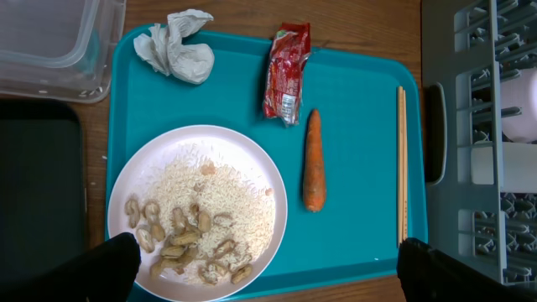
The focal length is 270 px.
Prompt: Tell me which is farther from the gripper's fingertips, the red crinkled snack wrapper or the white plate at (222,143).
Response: The red crinkled snack wrapper

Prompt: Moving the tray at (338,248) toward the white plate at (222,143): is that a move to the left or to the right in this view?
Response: Left

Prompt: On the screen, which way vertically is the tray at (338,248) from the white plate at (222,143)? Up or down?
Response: Down

